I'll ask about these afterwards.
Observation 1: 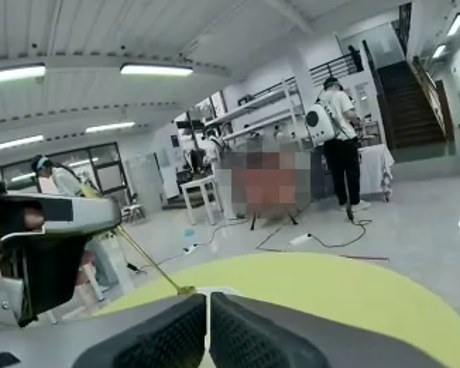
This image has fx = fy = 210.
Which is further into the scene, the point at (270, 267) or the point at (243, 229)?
The point at (243, 229).
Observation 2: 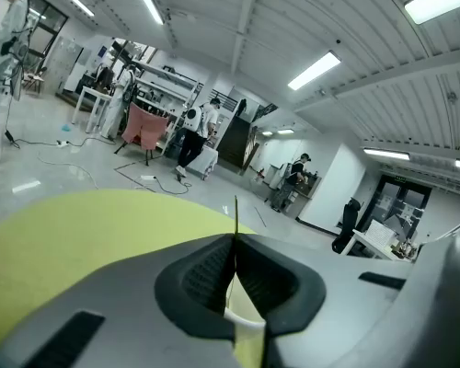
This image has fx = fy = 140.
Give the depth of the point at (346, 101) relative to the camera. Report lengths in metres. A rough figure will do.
2.1 m.
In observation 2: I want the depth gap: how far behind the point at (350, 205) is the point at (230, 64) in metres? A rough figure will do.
1.3 m.
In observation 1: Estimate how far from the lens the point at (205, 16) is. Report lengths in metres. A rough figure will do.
2.5 m.
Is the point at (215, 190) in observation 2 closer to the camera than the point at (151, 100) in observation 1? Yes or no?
Yes.
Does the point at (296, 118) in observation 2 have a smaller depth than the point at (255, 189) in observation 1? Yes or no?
No.
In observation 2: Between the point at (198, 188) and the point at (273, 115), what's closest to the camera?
The point at (198, 188).
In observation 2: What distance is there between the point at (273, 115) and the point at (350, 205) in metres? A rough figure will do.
3.6 m.
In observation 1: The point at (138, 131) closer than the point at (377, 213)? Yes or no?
No.
